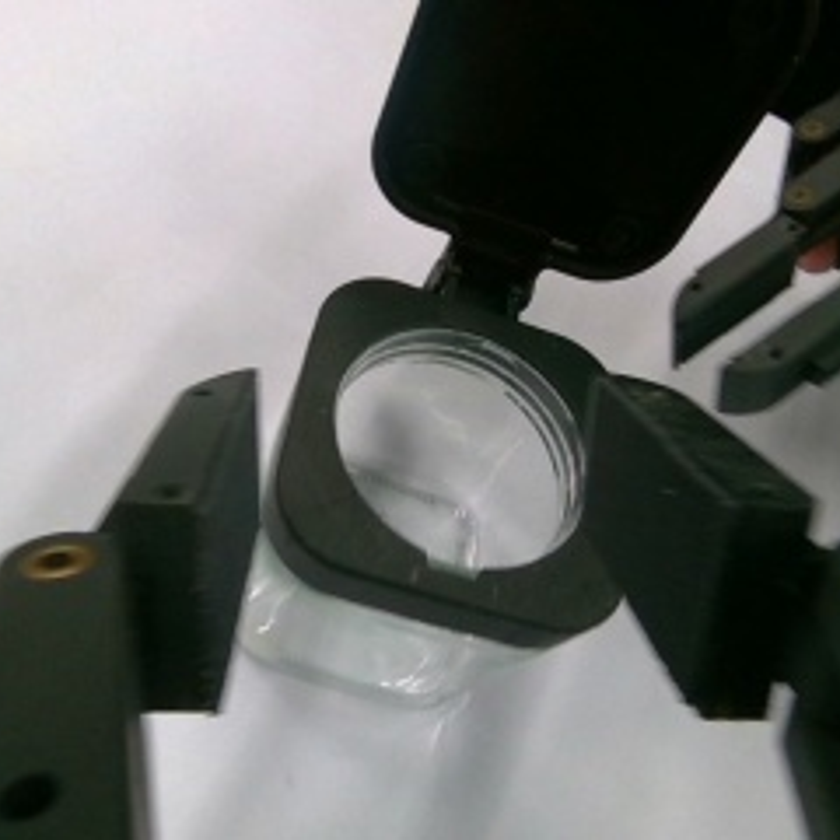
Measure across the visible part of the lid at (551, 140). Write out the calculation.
Actual size ≈ 7.5 cm
Edge pixels: (376, 140), (743, 140)
Apparent size = 743 - 376 = 367 px
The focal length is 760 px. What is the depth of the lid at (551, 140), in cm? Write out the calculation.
Depth = focal length × actual size / apparent size = 760 × 7.5 / 367 = 15.5 cm
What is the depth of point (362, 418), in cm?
25.4
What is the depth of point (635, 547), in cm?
8.8
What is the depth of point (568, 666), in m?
0.227
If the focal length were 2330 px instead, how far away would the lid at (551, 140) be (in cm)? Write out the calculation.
Depth = focal length × actual size / apparent size = 2330 × 7.5 / 367 = 47.6 cm
